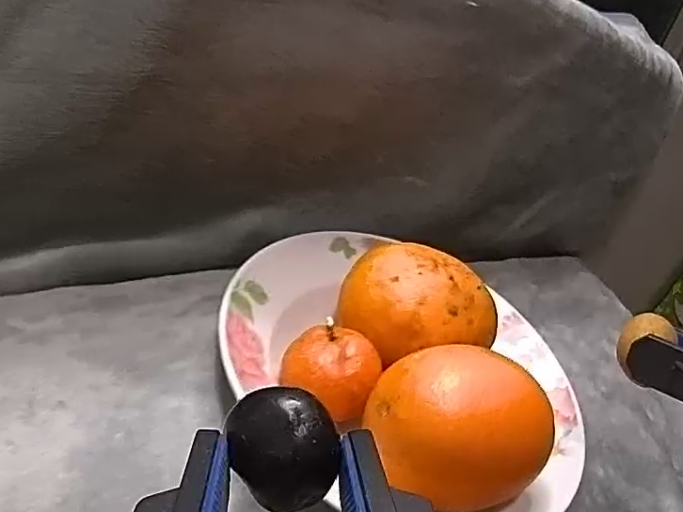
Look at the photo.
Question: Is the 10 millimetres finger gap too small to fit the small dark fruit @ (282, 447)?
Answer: yes

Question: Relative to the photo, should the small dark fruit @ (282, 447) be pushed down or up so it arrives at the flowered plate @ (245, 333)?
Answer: up

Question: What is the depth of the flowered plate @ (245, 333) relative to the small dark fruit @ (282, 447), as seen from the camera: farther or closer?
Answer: farther

